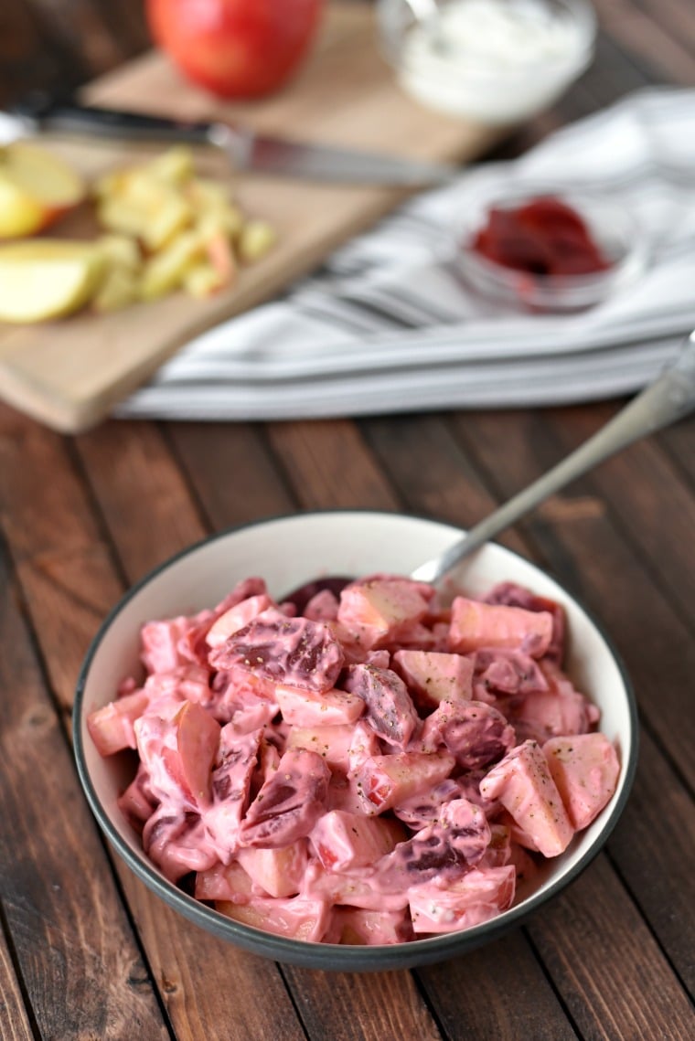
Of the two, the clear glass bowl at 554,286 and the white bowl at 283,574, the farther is the clear glass bowl.
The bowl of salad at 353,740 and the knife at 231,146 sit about 362 mm from each other.
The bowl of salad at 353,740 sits 488 mm from the camera.
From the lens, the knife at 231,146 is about 769 mm away.
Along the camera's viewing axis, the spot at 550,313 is 708 mm out.
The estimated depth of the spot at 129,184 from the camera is 743 mm.
